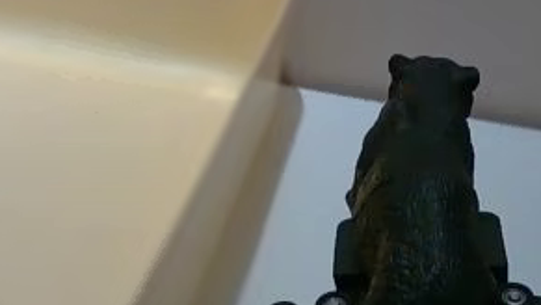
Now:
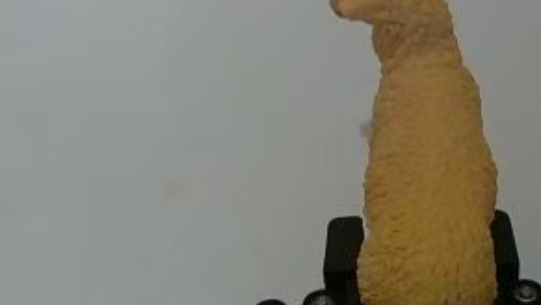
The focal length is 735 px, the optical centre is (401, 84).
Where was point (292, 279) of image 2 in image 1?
out of view
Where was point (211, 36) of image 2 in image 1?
out of view
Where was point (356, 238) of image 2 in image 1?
on the gripper
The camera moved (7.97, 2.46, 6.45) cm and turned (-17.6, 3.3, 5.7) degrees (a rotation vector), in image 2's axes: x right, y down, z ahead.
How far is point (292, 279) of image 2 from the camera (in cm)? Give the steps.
Same point in image 1: out of view, so can't triangulate
Estimated depth ~ 19.5 cm
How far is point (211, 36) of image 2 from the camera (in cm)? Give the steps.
Same point in image 1: out of view, so can't triangulate
Estimated depth ~ 24.8 cm
